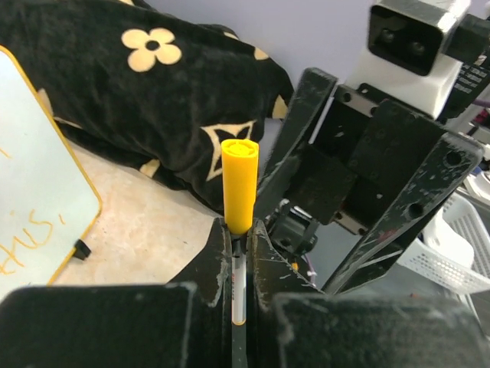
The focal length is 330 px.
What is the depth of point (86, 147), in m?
0.678
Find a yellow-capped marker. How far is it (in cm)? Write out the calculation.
Location: (239, 149)
Edges: (223, 187), (256, 187)
Size in the image = 256 - 223 = 33 px
True size: about 1.1 cm
Distance from the camera = focal length * true size / size in the image = 330 * 1.1 / 33 = 11.0 cm
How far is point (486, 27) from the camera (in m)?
0.154
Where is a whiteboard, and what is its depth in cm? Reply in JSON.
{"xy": [7, 201], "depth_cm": 39.4}
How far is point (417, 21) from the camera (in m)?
0.160
